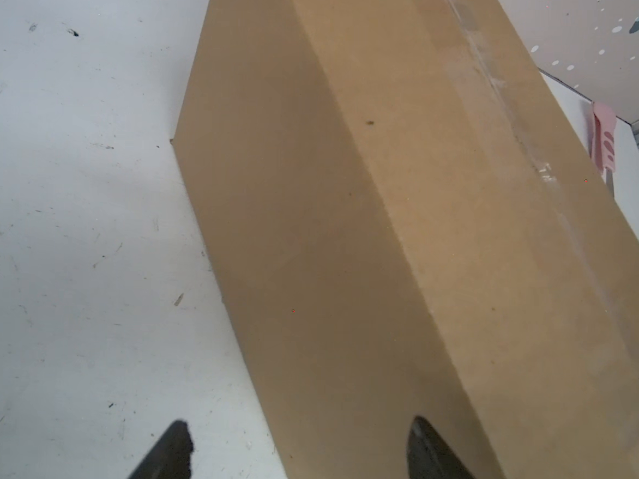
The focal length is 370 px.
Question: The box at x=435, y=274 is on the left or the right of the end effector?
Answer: right

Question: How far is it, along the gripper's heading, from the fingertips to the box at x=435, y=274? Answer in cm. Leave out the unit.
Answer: 2.4

